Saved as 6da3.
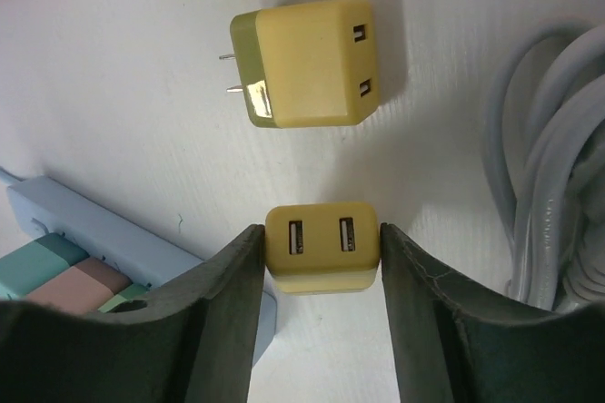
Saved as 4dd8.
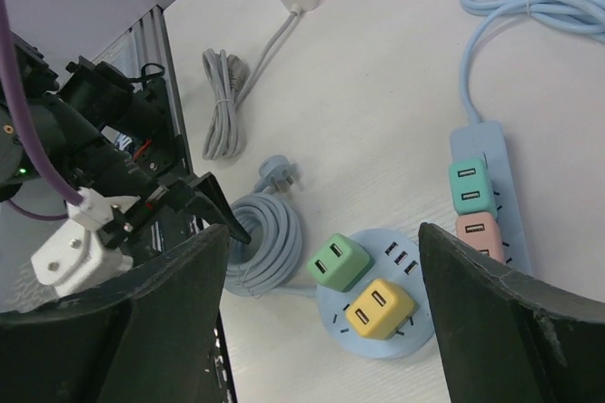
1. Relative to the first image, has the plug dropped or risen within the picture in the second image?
dropped
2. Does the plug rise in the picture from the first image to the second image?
no
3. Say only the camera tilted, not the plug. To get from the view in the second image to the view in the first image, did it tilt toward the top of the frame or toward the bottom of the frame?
toward the bottom of the frame
